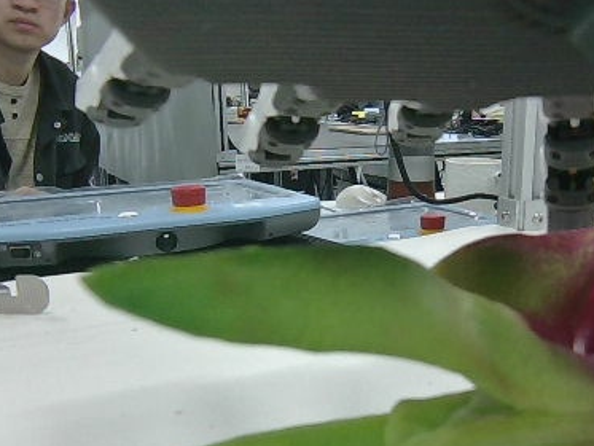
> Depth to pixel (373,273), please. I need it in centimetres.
11.7 cm, roughly.
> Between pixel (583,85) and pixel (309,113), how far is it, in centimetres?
Estimated: 10.2 cm.
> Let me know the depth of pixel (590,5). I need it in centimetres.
7.4 cm from the camera.
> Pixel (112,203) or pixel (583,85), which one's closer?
pixel (583,85)
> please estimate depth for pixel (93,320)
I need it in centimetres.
That's 39.2 cm.
